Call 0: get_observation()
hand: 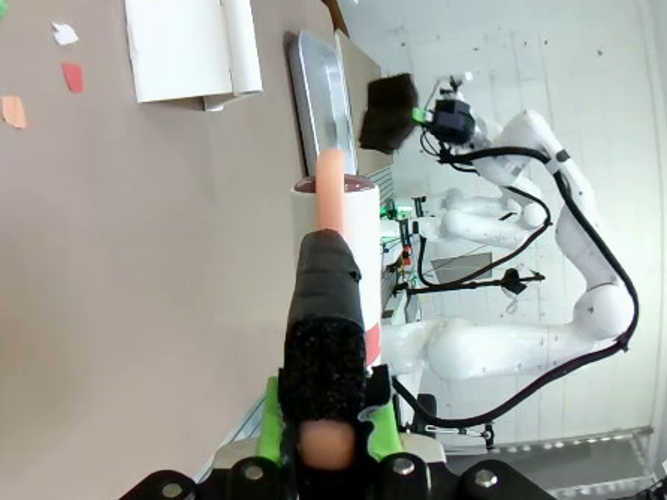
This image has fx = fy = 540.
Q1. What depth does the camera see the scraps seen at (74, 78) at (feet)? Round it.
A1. 1ft

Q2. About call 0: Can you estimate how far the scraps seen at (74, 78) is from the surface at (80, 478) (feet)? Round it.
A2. 1ft

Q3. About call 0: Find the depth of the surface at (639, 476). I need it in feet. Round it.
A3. 12ft

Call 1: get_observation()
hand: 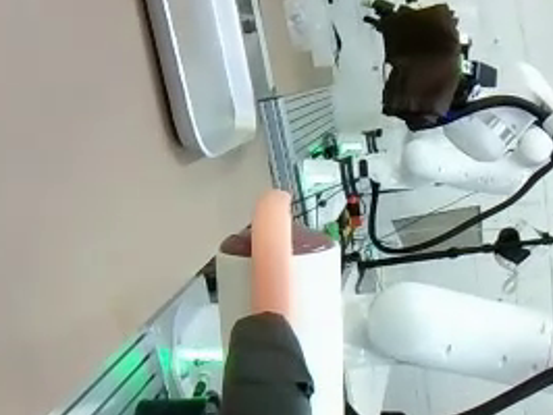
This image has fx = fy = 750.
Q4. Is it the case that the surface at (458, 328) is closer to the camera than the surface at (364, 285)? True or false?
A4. true

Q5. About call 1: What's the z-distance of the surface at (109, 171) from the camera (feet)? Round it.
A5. 2ft

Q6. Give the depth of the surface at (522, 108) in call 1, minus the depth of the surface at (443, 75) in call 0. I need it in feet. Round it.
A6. -9ft

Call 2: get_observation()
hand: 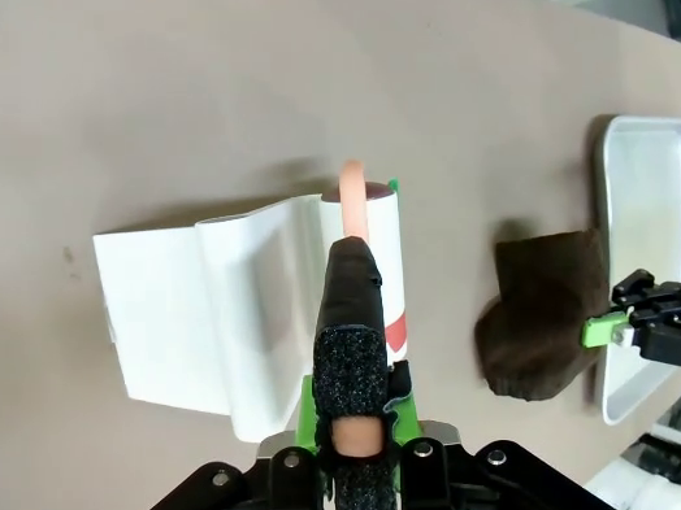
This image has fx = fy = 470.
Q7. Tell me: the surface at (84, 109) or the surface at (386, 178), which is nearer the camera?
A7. the surface at (84, 109)

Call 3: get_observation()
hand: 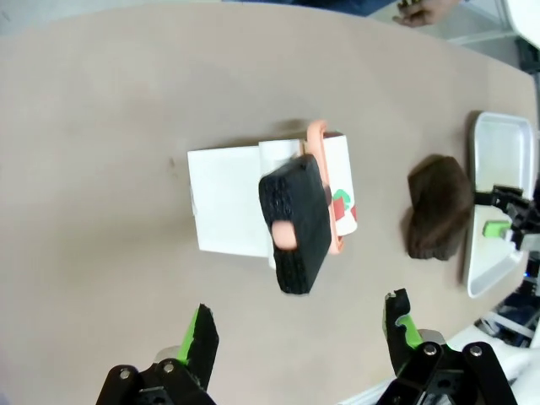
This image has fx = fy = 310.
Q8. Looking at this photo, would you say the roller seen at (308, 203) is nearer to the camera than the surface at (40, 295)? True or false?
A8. true

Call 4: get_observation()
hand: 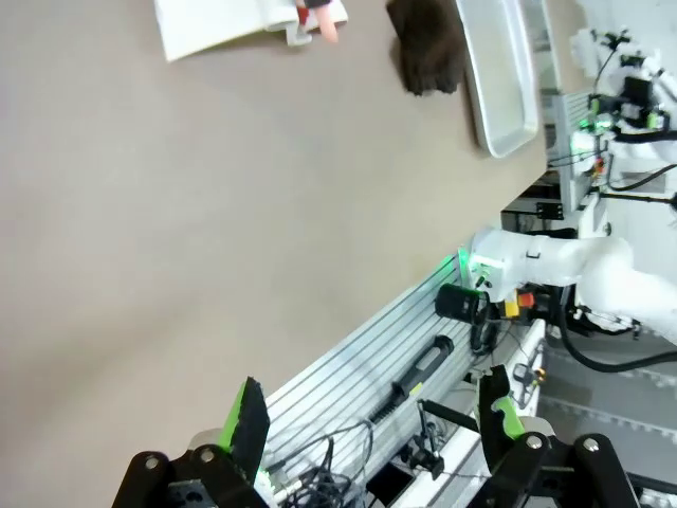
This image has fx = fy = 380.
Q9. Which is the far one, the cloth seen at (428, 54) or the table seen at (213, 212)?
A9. the cloth

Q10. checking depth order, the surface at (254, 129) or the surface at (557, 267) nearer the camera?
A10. the surface at (254, 129)

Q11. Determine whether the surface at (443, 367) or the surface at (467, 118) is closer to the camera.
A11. the surface at (467, 118)

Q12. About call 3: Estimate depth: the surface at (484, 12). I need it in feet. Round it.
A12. 5ft

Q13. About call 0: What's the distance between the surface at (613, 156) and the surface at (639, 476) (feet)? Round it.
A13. 8ft

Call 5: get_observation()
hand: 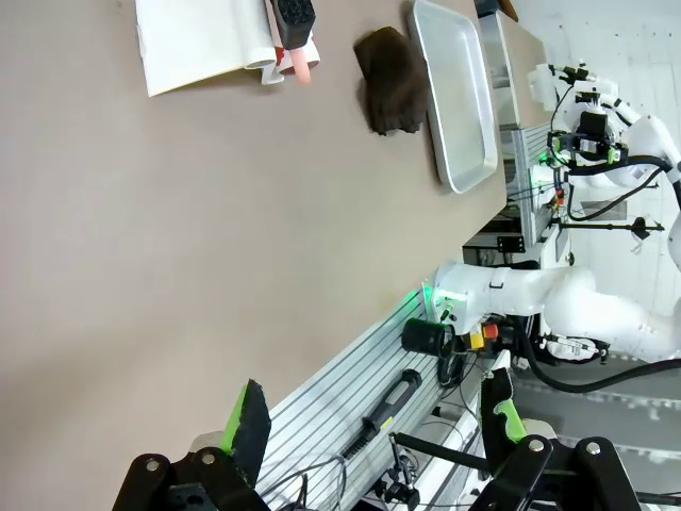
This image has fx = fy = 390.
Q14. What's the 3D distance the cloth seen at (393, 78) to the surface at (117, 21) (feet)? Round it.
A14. 1ft

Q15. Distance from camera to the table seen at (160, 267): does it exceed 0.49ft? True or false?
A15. true

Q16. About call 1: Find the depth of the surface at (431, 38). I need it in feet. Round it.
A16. 3ft

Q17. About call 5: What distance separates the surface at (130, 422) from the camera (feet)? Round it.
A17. 1ft

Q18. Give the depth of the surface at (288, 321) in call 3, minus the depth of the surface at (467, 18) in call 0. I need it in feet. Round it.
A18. -11ft

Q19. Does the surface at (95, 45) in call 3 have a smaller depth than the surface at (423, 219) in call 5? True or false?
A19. true

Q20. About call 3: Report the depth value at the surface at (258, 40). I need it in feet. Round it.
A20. 1ft

